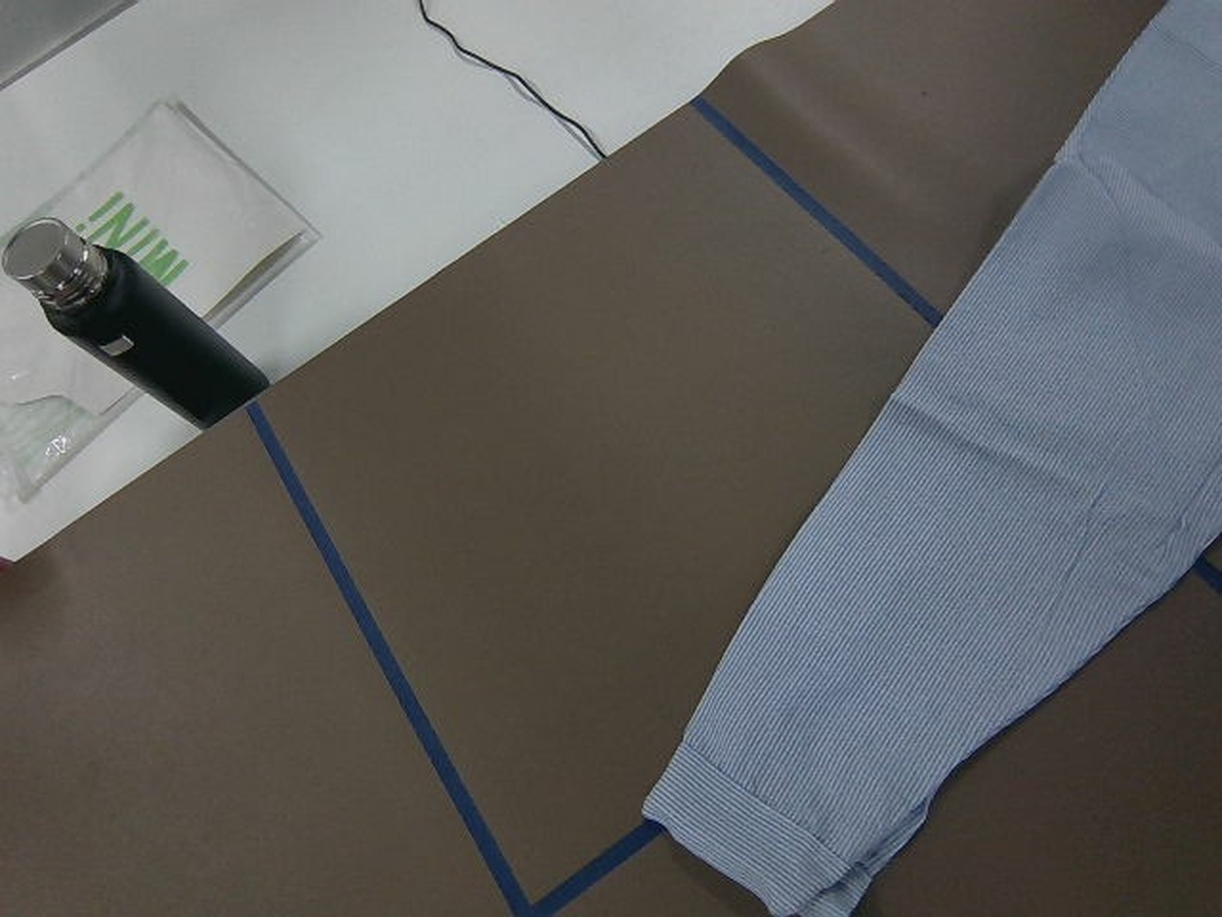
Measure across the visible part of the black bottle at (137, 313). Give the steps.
Physical size ≈ 6.6 cm
Edges: (104, 361), (160, 283)
Size in pixels = √((160 - 104)² + (361 - 283)²) = 96 px
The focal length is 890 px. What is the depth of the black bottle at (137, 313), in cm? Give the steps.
Depth = focal length · physical size / size in pixels = 890 · 6.6 / 96 = 61.2 cm
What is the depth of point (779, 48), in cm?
67.2
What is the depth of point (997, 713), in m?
0.464
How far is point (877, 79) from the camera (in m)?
0.644
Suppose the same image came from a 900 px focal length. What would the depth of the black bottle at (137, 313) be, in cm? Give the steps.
Depth = focal length · physical size / size in pixels = 900 · 6.6 / 96 = 61.9 cm
